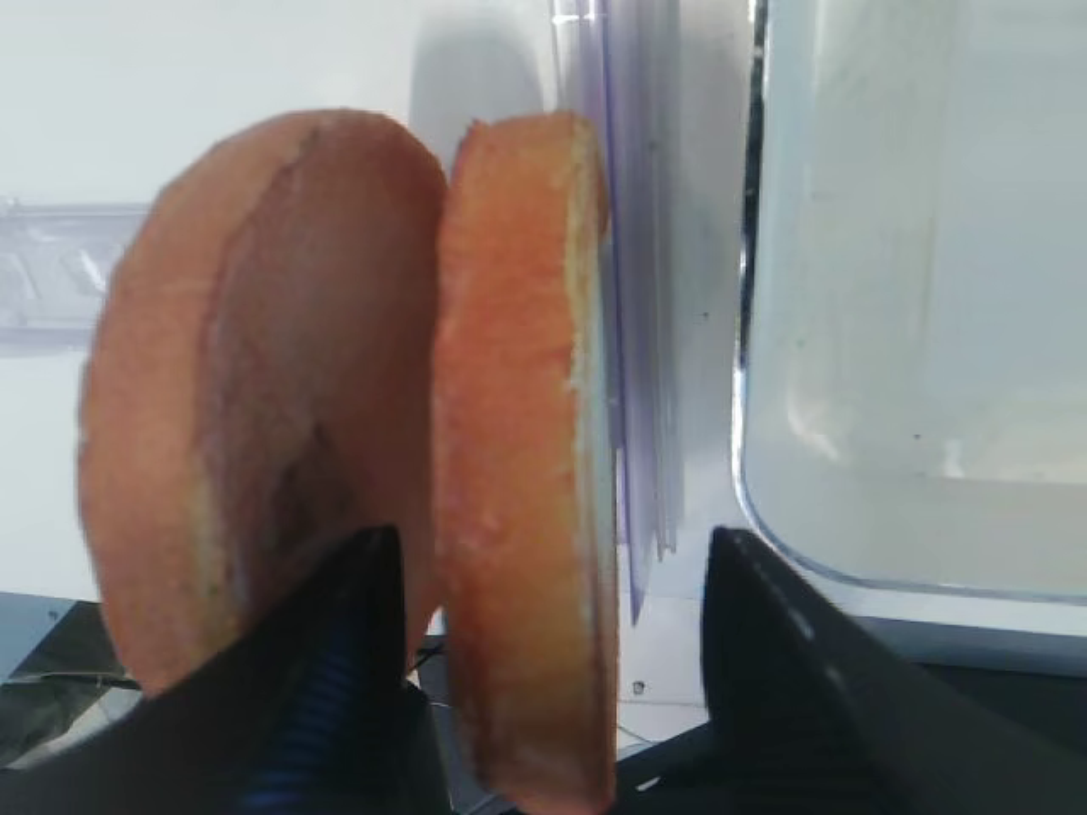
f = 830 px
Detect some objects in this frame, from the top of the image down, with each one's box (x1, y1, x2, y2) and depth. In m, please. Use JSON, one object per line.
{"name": "clear plastic container", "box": [0, 0, 681, 613], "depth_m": 0.170}
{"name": "clear plastic container", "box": [735, 0, 1087, 604], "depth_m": 0.165}

